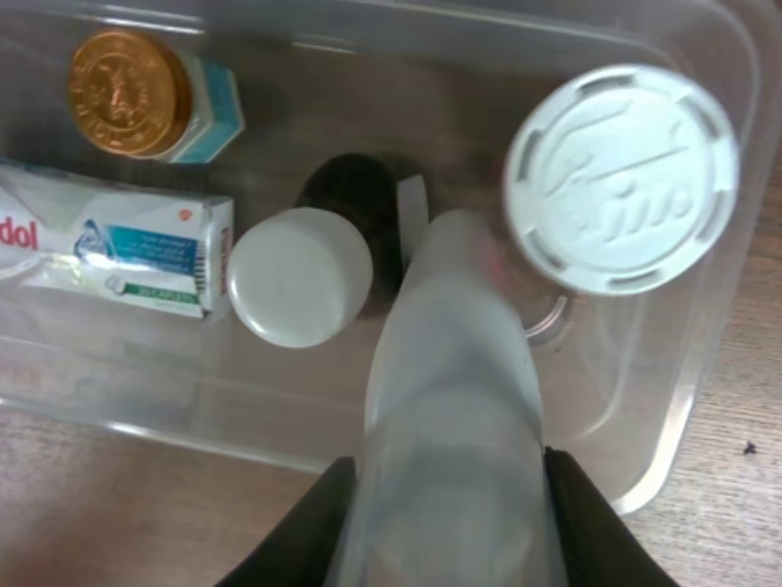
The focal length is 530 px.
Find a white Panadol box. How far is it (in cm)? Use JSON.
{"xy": [75, 245], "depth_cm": 20.6}
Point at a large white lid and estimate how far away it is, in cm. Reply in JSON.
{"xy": [619, 155], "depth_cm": 7.9}
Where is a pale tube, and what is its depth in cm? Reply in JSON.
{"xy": [450, 375], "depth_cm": 9.0}
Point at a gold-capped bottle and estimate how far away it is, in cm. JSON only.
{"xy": [131, 77], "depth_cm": 16.9}
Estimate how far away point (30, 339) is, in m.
0.26
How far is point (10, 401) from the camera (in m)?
0.27
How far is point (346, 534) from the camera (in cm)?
7.7
